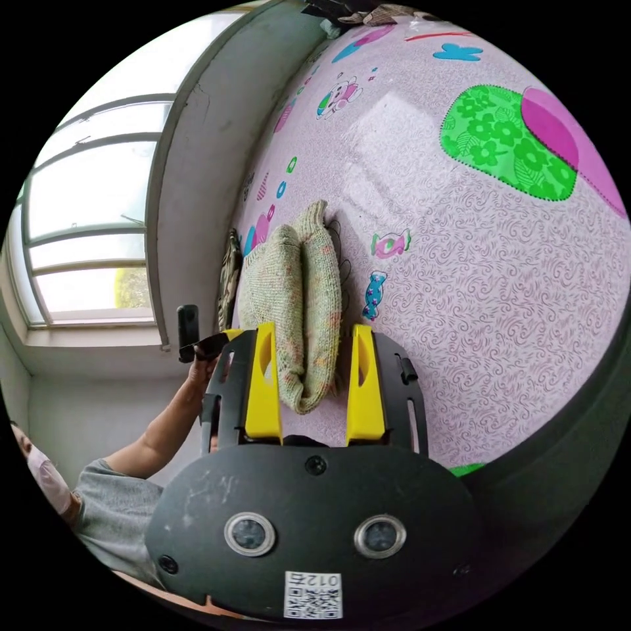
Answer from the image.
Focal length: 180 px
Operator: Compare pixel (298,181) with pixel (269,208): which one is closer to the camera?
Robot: pixel (298,181)
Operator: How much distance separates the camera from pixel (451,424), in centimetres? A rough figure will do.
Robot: 13
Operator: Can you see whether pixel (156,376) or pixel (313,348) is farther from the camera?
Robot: pixel (156,376)
